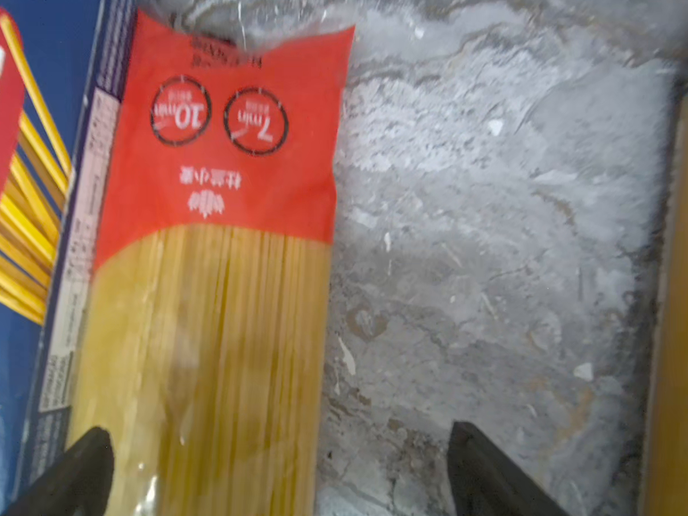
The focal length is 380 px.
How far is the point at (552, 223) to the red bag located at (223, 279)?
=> Approximately 120 mm
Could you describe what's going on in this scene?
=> A packet of long, thin pasta with a red top and a clear lower part lies on a grey, marble-patterned surface. To its left is a dark blue item with yellow strands pictured on it, and a yellowish-brown strip runs along the right edge. Two dark, blurry gripper fingers poke in at the bottom.
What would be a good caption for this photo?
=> A red-topped packet of spaghetti resting on a grey marbled surface.
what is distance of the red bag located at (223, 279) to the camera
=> Approximately 111 mm
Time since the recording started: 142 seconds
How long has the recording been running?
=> The recording has been running for 142 seconds.
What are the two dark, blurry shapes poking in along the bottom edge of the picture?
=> They look like the fingers of the gripper that the camera is mounted on.
